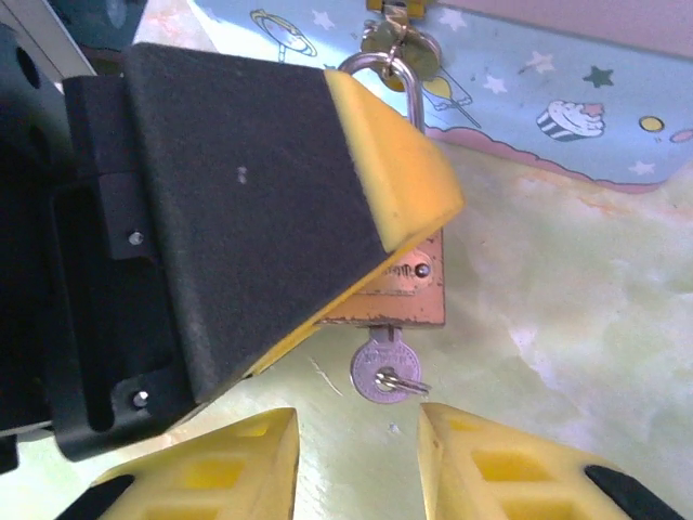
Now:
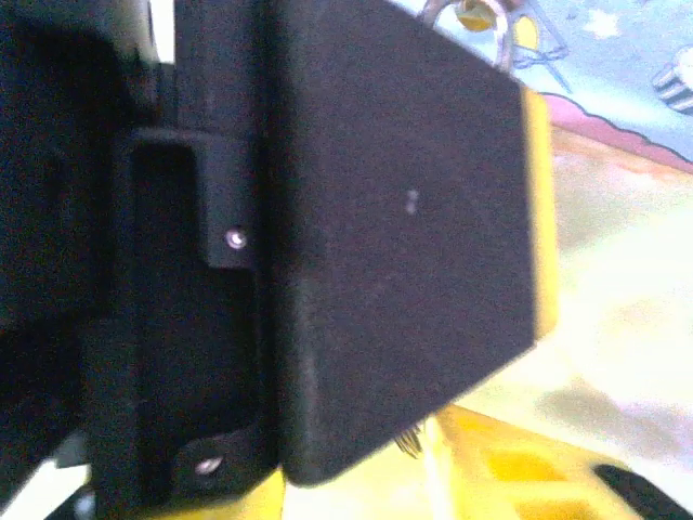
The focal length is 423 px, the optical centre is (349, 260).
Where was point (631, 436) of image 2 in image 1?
[550, 403]
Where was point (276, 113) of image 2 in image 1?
moved
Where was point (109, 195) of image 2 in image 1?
moved
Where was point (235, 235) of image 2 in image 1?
moved
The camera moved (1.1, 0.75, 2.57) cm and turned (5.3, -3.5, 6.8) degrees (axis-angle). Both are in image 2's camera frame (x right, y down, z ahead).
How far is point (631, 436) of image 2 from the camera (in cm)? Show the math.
Same point in image 1: (550, 403)
Lens distortion: small
Corrected for the turn = (550, 403) rotated by (-5.3, 3.5, -6.8) degrees = (610, 425)
Disparity in x = 610 − 631 = -21 px
Pixels from centre = 610 − 349 = 261 px
Depth = (focal length × move right − pixels from centre × move ahead) ÷ disparity = (423 × 1.1 − 261 × 2.57) ÷ (-21) = (465.3 − 670.77) ÷ (-21) = -205.47 ÷ (-21) = 9.8 cm
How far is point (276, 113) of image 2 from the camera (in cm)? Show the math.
Same point in image 1: it moved, so can't triangulate
Estimated depth ≈ 4.3 cm
